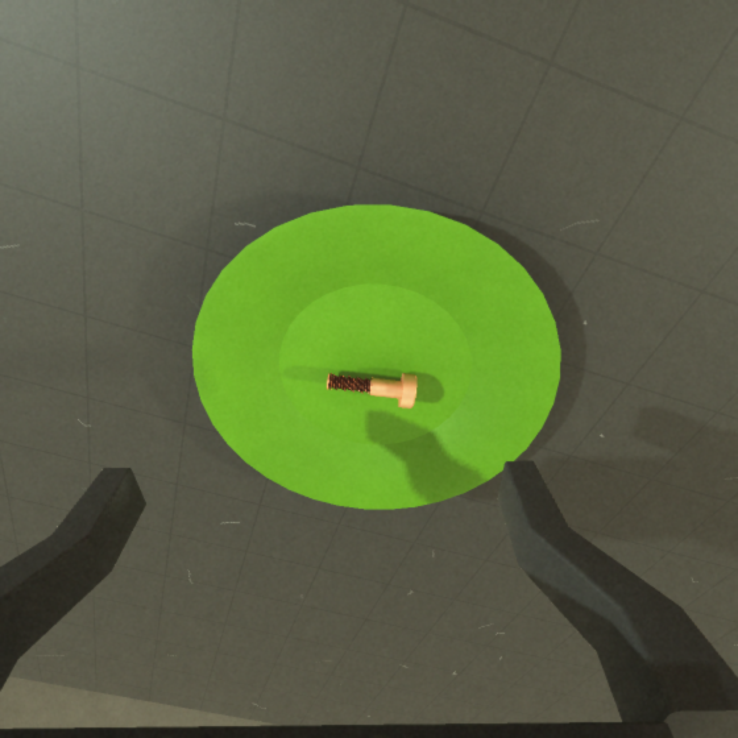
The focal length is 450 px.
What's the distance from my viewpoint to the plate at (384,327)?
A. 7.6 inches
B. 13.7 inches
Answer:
A
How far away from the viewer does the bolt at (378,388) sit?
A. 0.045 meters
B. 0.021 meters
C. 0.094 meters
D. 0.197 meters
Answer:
D
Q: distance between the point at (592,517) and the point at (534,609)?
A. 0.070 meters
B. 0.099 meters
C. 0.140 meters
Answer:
B
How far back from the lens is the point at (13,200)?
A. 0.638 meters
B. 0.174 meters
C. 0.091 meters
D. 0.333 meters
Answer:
B
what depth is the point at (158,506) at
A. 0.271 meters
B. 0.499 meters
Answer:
A
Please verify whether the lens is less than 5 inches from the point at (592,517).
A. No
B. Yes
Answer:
A
